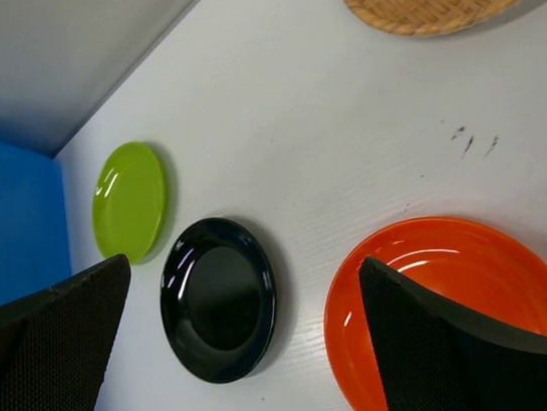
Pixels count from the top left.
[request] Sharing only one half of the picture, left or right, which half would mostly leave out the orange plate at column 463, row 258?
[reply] left
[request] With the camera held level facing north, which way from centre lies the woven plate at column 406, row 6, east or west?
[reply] east
